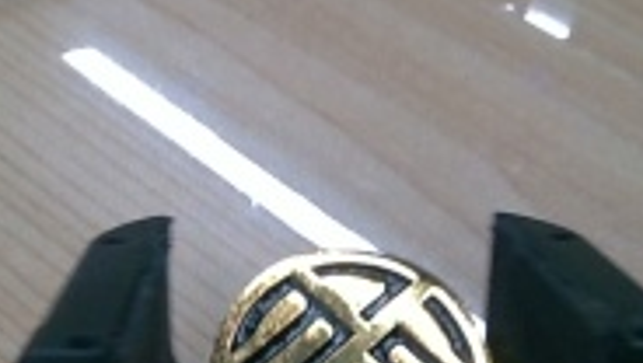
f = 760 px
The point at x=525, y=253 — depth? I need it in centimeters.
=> 8.7 centimeters
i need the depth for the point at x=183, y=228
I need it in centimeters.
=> 13.2 centimeters
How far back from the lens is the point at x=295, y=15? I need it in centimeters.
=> 16.2 centimeters
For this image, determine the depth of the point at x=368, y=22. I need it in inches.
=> 6.3 inches
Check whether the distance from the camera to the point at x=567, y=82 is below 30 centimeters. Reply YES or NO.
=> YES
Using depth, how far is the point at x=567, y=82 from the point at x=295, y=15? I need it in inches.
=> 2.2 inches
